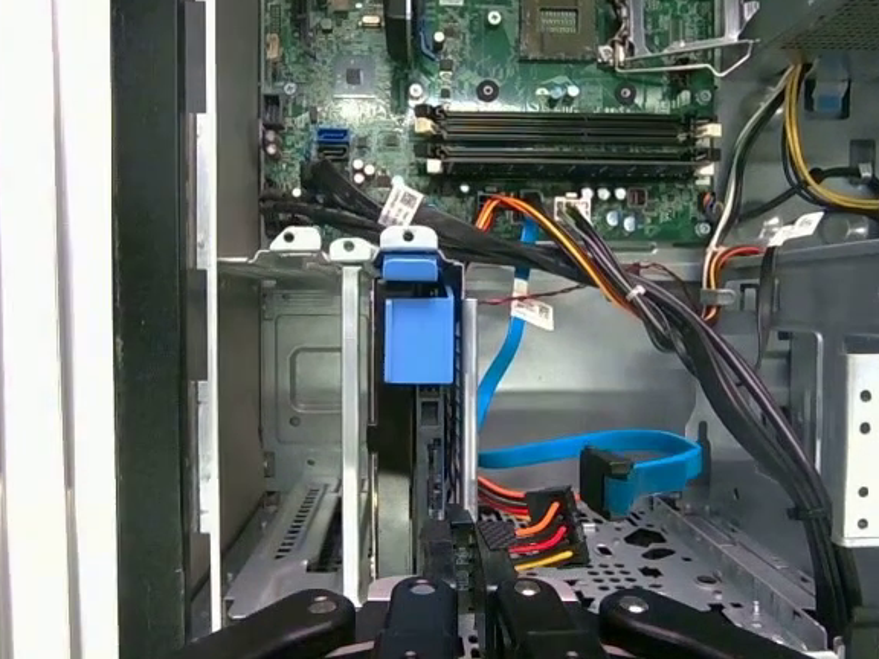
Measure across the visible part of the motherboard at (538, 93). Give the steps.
True size ~ 24.5 cm
Endpoints: (263, 93), (714, 93)
Size in the image = 714 - 263 = 451 px
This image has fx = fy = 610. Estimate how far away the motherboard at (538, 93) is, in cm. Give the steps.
Distance from the camera = focal length * true size / size in the image = 610 * 24.5 / 451 = 33.1 cm
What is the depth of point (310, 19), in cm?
32.1
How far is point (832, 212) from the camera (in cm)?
32.6
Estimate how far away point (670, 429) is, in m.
0.351
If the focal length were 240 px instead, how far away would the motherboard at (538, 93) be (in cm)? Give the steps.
Distance from the camera = focal length * true size / size in the image = 240 * 24.5 / 451 = 13.0 cm
